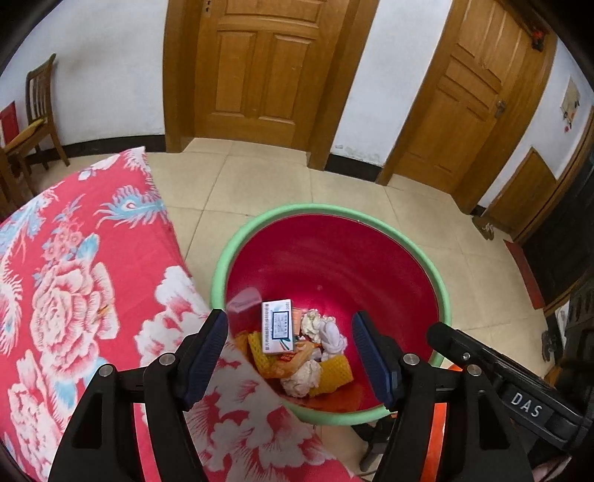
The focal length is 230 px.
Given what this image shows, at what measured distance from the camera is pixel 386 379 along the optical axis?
0.223 feet

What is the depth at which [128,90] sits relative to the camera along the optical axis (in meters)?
0.806

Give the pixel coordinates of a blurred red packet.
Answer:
(243, 306)

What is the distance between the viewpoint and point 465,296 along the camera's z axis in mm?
962

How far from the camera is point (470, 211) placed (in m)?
1.493

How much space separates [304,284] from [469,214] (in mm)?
1918

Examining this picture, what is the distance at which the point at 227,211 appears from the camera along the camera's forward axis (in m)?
0.981

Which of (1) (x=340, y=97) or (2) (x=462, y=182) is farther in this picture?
(2) (x=462, y=182)

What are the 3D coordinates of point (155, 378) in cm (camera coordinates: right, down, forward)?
(-4.7, 4.3, 6.0)

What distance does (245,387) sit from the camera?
0.418 feet

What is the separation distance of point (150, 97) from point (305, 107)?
93.5 cm

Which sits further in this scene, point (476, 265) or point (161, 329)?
point (476, 265)

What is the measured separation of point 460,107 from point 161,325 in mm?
1837

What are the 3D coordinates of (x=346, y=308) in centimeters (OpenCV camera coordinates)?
(10.3, 10.3, 41.4)

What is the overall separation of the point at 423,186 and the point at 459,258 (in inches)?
27.43

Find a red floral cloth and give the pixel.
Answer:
(74,277)

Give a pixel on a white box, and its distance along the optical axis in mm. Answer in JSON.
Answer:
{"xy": [276, 325], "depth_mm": 358}

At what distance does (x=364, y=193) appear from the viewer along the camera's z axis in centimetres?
127.0

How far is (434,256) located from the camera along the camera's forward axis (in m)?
1.084

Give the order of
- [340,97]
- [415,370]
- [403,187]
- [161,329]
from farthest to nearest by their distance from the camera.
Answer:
[403,187], [340,97], [161,329], [415,370]
